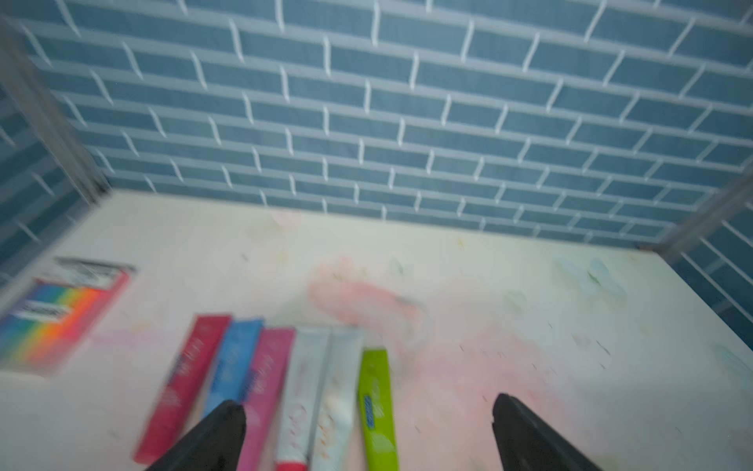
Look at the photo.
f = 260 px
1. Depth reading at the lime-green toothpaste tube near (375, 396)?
298 mm.
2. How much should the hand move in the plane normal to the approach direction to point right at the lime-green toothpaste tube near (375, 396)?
Right by 7 mm; down by 185 mm.
